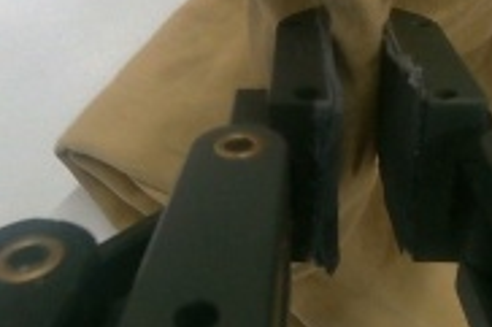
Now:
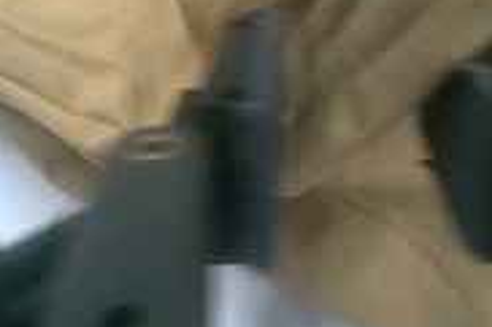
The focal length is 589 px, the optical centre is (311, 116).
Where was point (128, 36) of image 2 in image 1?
hidden
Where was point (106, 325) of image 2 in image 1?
on the gripper
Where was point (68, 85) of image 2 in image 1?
hidden
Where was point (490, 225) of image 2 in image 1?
on the gripper
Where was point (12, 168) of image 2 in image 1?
hidden
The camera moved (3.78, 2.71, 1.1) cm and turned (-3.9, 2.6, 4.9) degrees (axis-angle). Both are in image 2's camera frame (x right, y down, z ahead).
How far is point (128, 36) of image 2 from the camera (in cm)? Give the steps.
Match in image 1: hidden, so can't triangulate
Depth ≈ 12.5 cm
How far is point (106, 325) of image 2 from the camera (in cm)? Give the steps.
Match in image 1: it moves with the camera, so can't triangulate
Depth ≈ 5.2 cm
